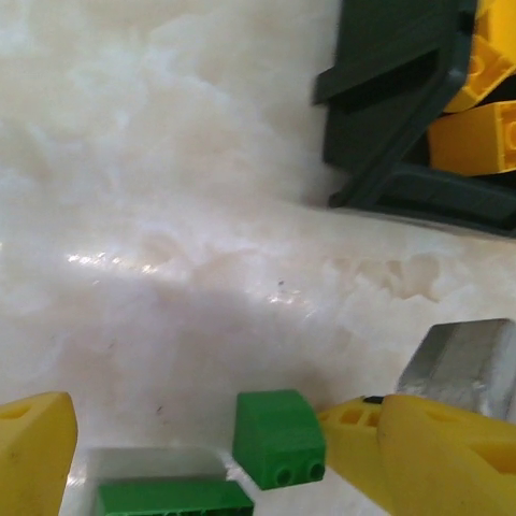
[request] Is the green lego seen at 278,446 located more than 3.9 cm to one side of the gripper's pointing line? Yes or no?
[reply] Yes.
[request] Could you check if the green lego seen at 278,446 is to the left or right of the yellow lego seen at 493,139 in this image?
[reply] Left.
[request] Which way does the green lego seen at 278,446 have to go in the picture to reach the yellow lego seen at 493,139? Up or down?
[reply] Up.
